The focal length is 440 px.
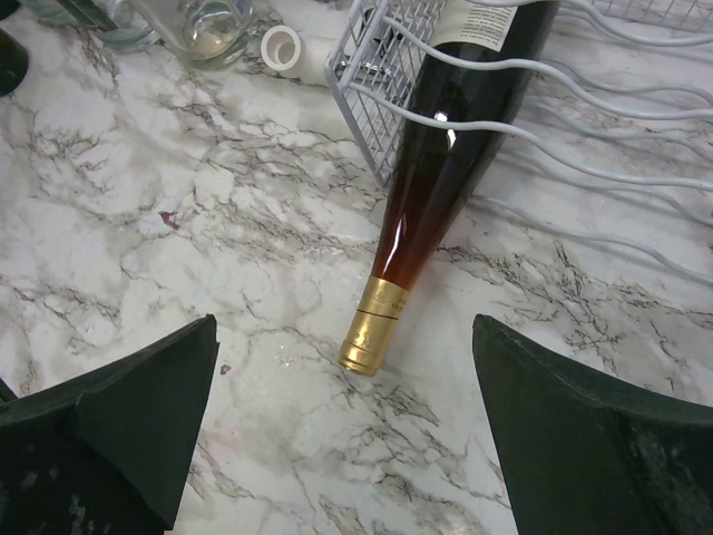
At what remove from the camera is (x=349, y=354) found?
0.28 metres

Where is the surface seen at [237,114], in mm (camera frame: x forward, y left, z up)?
(401, 113, 144)

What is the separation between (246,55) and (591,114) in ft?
1.01

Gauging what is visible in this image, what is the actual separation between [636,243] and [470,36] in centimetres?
17.1

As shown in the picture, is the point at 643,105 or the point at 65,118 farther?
the point at 65,118

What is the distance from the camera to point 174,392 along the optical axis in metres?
0.12

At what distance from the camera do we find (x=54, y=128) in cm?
44.9

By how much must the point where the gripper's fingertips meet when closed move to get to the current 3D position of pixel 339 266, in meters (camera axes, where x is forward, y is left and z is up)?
(0.197, 0.011, 0.022)

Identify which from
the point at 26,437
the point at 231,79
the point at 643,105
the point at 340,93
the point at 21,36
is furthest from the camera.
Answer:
the point at 21,36

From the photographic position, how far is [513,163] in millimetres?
333

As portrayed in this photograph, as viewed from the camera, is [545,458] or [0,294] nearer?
[545,458]

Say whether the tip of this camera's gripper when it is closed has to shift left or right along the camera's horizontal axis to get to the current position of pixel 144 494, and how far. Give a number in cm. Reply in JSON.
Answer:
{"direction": "left", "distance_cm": 4.4}

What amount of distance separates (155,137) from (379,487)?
14.46 inches

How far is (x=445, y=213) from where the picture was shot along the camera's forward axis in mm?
284

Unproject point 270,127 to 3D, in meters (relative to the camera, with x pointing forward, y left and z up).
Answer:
(0.390, 0.080, 0.128)

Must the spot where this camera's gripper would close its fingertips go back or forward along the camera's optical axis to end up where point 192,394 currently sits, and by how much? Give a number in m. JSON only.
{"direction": "back", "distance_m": 0.022}

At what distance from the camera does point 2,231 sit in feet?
1.42

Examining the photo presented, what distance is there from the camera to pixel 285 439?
32.6 centimetres

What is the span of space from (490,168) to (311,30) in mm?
216

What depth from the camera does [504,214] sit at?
32.7 cm

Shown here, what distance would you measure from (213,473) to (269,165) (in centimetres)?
25.4

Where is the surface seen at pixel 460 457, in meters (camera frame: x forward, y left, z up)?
(0.297, -0.069, -0.128)

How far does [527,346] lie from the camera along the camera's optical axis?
0.11m

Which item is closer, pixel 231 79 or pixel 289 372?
pixel 289 372

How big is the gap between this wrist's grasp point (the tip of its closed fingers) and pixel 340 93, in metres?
0.14

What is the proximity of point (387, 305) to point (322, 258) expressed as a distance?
8.9 centimetres

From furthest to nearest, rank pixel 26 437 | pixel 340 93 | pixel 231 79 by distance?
pixel 231 79 > pixel 340 93 > pixel 26 437
